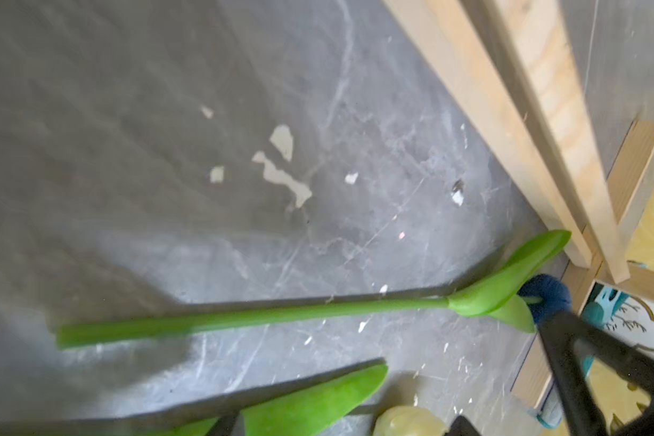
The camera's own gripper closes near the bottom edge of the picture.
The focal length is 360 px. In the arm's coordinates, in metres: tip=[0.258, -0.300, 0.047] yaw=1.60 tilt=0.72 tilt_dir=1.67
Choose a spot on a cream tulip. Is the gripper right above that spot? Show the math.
Cream tulip: at (410, 430)
Where the gripper would land: (261, 353)
Error right in the picture ≈ 0.064 m
Error up in the picture ≈ -0.069 m
Picture right, in the arm's axes = (cos(yaw), sin(yaw)) = (cos(1.60), sin(1.60)) = (-0.029, 1.000)
Picture up, in the arm's axes = (-sin(yaw), cos(yaw)) = (-1.000, -0.029)
Move = error right · picture right + error up · picture up = 0.064 · (-0.029, 1.000) + (-0.069) · (-1.000, -0.029) = (0.067, 0.066) m
New position = tip + move = (0.258, -0.300) + (0.067, 0.066) = (0.325, -0.234) m
Distance to move = √(0.067² + 0.066²) = 0.094 m
Lined up (within 0.02 m)? 0.094 ≥ 0.02, so no
